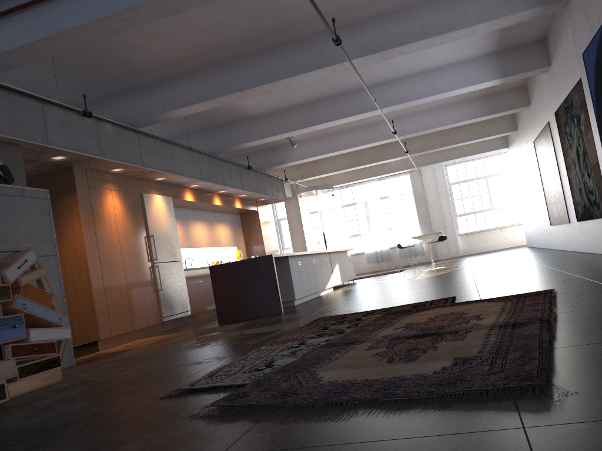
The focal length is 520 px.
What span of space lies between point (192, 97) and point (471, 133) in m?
9.77

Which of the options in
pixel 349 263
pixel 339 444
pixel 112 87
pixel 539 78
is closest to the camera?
pixel 339 444

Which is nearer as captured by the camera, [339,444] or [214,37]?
[339,444]

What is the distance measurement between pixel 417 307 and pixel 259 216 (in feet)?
30.5

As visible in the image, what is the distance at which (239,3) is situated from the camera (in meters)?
6.35

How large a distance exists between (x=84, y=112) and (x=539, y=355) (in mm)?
6726

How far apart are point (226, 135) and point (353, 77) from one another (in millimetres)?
3113

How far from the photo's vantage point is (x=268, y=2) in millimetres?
6450

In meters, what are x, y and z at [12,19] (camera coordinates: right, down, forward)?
(-3.27, -2.29, 5.47)

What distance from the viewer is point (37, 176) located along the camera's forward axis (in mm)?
7716

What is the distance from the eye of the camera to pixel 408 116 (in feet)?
42.8

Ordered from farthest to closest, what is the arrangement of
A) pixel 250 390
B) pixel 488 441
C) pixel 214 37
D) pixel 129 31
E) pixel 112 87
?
pixel 112 87 → pixel 214 37 → pixel 129 31 → pixel 250 390 → pixel 488 441

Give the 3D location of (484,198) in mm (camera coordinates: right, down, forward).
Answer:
(6477, -1535, 20952)

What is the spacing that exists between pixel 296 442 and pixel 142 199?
25.8ft

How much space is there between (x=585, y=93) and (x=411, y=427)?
6.47 meters

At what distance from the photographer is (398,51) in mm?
7481

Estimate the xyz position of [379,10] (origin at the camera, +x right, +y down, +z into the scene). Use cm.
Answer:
(78, -314, 720)

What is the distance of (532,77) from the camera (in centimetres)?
1142

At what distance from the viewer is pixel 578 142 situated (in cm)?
861

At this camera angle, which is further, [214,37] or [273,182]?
[273,182]

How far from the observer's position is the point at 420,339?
11.4 ft

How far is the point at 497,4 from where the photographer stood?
6.98 metres

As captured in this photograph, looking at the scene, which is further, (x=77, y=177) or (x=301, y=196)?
(x=301, y=196)
